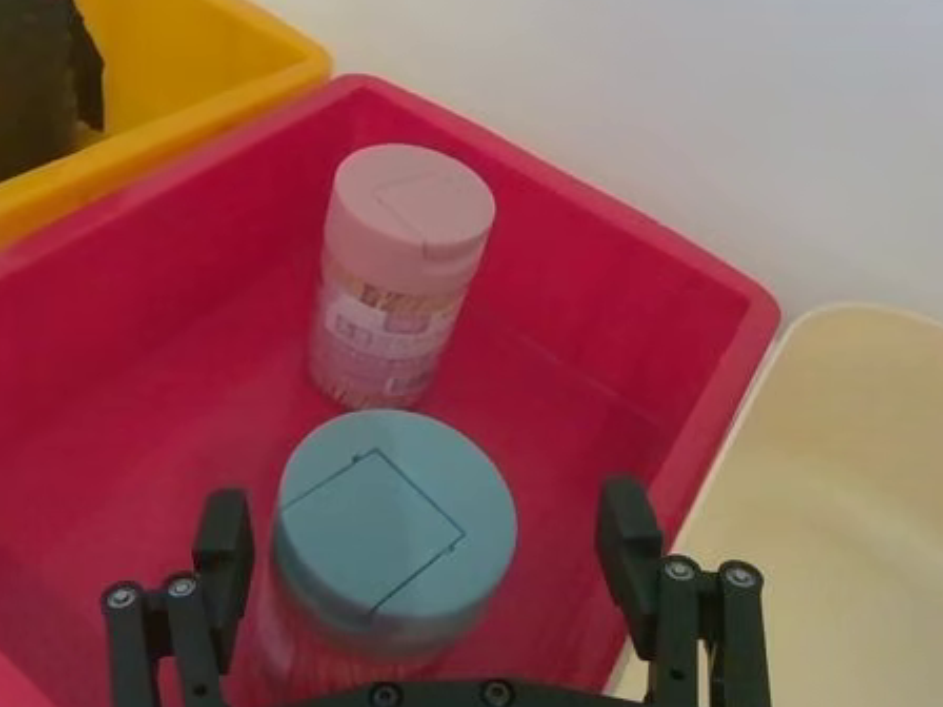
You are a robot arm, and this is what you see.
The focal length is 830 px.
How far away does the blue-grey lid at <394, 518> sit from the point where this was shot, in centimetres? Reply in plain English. From where the picture was taken, the blue-grey lid at <394, 518> is about 16.5 cm away.
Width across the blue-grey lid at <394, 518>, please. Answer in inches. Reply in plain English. Measured across, the blue-grey lid at <394, 518> comes to 1.9 in.
